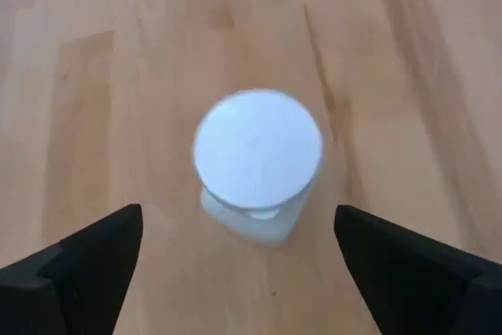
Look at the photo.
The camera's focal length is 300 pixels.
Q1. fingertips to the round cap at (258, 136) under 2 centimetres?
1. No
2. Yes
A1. 1

